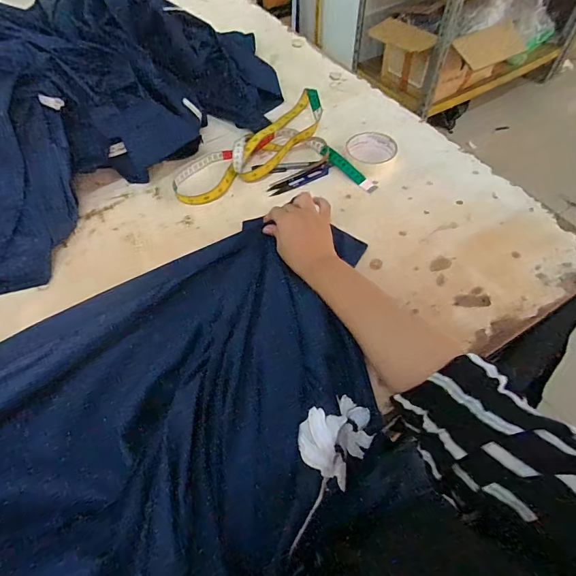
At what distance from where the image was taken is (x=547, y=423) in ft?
0.949

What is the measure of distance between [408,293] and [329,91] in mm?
473

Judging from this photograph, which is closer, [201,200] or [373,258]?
[373,258]

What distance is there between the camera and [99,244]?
56.1 centimetres

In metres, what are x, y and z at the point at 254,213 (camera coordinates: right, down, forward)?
(-0.050, -0.111, 0.570)

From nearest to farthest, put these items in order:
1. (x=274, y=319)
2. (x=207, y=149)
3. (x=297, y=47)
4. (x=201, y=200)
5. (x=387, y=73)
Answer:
1. (x=274, y=319)
2. (x=201, y=200)
3. (x=207, y=149)
4. (x=297, y=47)
5. (x=387, y=73)

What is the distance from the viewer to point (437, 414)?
333mm

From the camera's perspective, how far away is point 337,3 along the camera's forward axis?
1805mm

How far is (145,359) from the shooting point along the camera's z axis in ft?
1.335

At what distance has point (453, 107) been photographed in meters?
1.819

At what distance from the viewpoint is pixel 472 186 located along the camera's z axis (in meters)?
0.583

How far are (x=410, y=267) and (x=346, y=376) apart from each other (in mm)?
181

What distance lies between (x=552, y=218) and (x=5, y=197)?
762mm

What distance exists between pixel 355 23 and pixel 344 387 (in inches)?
74.80

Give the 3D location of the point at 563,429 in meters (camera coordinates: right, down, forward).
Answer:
(0.203, 0.105, 0.283)

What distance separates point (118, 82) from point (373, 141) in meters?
0.406

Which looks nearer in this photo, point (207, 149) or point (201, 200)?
point (201, 200)

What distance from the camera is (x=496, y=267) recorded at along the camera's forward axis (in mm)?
507

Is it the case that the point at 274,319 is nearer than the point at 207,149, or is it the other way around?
the point at 274,319

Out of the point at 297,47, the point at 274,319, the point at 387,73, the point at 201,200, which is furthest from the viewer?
the point at 387,73

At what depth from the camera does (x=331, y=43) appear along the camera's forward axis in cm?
193.8

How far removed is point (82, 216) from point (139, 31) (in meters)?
0.329

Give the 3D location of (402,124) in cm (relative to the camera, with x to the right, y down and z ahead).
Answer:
(19.9, -28.6, 67.0)
